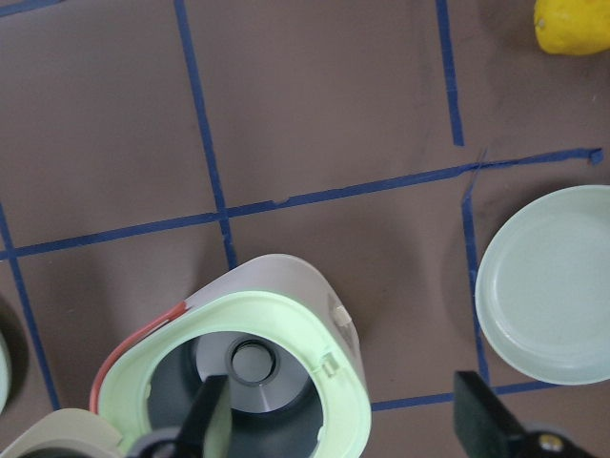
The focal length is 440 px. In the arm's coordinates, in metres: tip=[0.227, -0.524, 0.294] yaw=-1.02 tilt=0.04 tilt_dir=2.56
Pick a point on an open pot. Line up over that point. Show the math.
Open pot: at (250, 366)
Where the gripper would land: (330, 253)
Offset right in the picture ≈ -0.079 m
Offset up in the picture ≈ -0.102 m
Picture right, in the arm's axes = (cos(yaw), sin(yaw)) = (cos(-1.02), sin(-1.02)) = (0.523, -0.852)
Picture up, in the arm's axes = (-sin(yaw), cos(yaw)) = (0.852, 0.523)
Move = offset right × picture right + offset up × picture up = -0.079 × (0.523, -0.852) + (-0.102) × (0.852, 0.523) = (-0.128, 0.014) m
New position = tip + move = (0.227, -0.524) + (-0.128, 0.014) = (0.099, -0.510) m
Distance to move = √((-0.128)² + 0.014²) = 0.129 m
Lined up already (within 0.02 m)? 0.129 ≥ 0.02, so no
